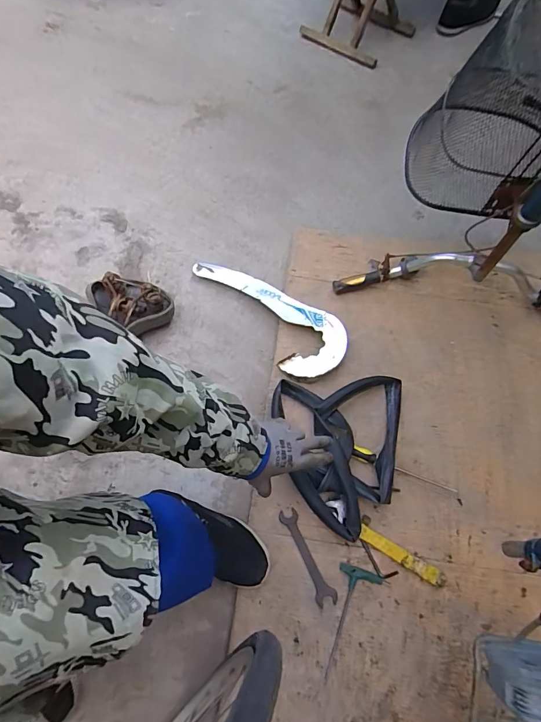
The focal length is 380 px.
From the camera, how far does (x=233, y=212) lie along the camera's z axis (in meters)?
1.102

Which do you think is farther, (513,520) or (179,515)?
(513,520)

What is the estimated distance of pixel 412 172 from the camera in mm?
789

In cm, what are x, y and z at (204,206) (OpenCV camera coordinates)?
(-17.9, -41.2, 109.8)

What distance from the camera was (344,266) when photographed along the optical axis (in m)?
0.967

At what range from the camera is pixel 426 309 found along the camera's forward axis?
917 millimetres

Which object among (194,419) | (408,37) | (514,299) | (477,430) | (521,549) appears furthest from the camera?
(408,37)

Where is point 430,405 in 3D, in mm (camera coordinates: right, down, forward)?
(343, 98, 813)

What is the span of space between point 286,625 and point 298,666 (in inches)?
2.49

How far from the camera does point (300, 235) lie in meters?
1.040

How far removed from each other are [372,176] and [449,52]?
0.573 m

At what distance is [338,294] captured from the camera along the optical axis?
93.2cm

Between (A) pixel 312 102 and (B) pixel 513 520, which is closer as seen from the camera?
(B) pixel 513 520

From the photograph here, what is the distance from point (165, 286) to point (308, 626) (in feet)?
2.636

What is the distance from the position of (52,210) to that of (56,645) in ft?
3.635

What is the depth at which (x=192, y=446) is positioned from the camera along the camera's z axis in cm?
42.0

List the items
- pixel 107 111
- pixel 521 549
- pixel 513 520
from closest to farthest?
pixel 521 549
pixel 513 520
pixel 107 111

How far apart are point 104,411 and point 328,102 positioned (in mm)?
1328

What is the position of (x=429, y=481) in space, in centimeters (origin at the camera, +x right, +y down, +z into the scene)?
(31.1, 23.8, 73.1)

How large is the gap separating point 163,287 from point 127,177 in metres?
0.410

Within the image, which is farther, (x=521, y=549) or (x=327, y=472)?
(x=327, y=472)

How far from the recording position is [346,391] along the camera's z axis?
78.2cm

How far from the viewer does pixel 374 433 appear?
0.784 meters
